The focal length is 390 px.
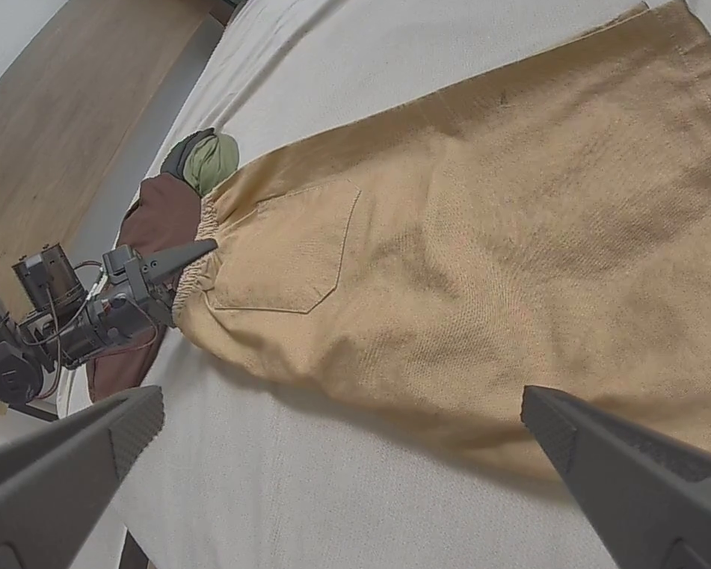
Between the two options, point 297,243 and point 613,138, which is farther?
point 297,243

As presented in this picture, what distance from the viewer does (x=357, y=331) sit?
0.23 m

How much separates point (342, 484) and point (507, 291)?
154 millimetres

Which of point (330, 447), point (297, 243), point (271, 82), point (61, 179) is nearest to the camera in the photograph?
point (330, 447)

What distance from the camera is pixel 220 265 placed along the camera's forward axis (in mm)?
360

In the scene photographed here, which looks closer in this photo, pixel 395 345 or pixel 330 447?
pixel 395 345

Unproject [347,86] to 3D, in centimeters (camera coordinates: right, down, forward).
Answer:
(-0.8, -22.5, 40.5)

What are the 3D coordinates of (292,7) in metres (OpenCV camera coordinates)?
(-0.136, -0.597, 0.696)

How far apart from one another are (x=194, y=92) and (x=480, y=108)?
97.8cm

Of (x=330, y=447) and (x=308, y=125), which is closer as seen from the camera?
(x=330, y=447)

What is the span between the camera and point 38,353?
32.8 centimetres

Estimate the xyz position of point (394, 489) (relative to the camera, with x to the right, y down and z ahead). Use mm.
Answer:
(22, 118, 216)

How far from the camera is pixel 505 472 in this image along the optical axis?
0.588ft

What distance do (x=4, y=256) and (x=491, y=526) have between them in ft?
3.45

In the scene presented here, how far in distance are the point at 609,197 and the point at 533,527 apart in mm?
165

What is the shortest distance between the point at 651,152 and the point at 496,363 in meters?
0.14

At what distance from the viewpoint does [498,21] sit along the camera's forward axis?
0.896 feet

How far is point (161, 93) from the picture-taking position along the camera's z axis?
1005 mm

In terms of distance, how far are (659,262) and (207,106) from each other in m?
0.89

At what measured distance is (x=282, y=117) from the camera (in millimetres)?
493

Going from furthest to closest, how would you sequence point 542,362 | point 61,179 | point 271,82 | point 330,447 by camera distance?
point 61,179 > point 271,82 > point 330,447 > point 542,362

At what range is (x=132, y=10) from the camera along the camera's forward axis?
0.91 m

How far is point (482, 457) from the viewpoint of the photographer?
181 mm
